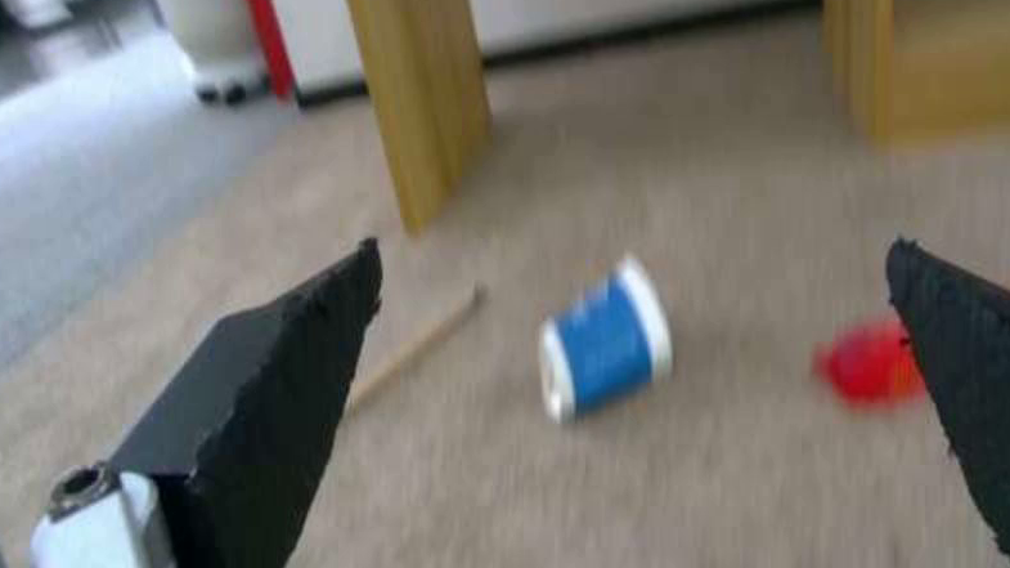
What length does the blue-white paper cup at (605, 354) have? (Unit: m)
It comes to about 0.125 meters.
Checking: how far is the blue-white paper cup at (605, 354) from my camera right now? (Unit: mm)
Looks like 574 millimeters.
